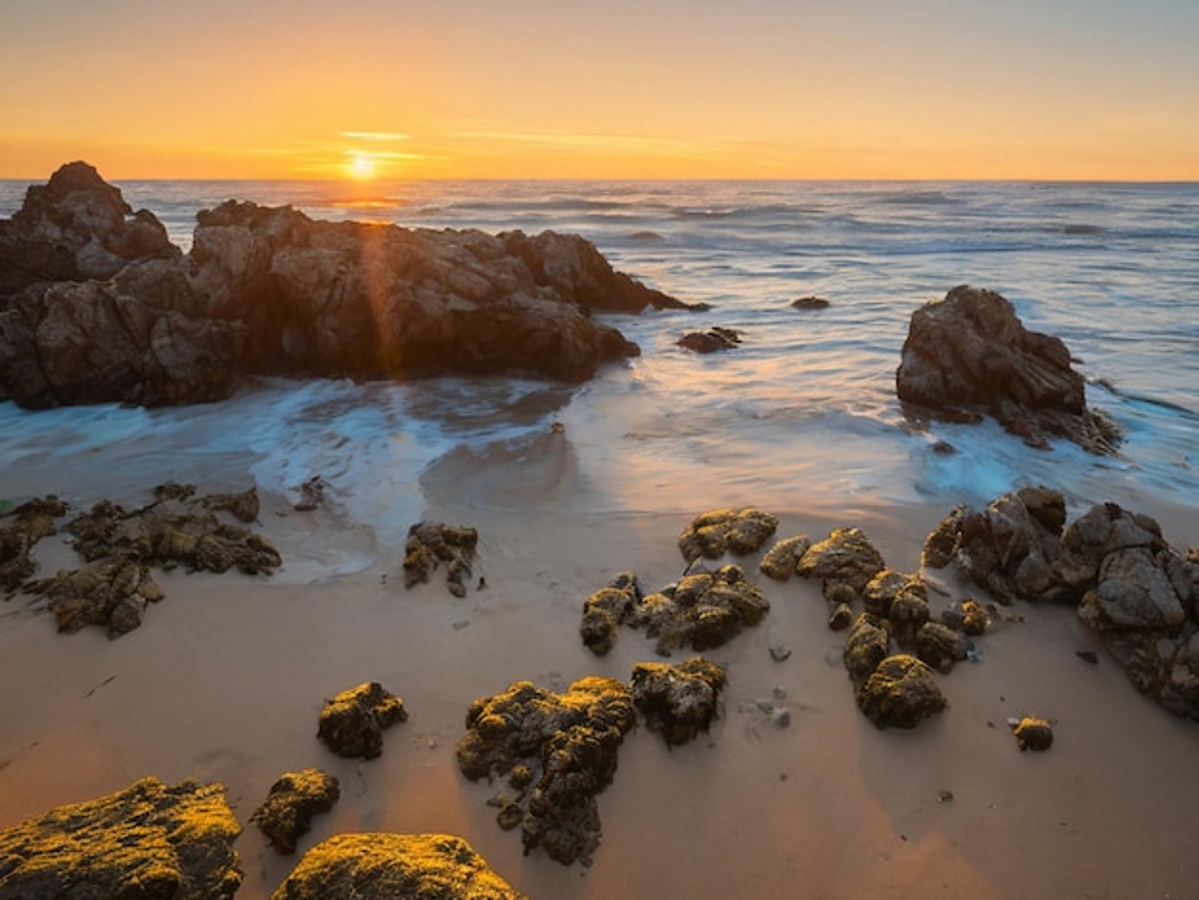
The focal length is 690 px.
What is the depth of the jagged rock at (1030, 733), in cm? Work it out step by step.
Endpoints: (1012, 732), (1053, 732)
Physical size ≈ 28.6 cm
Size in the image = 1053 − 1012 = 41 px
Depth = focal length × physical size ÷ size in the image = 690 × 28.6 ÷ 41 = 481.3 cm
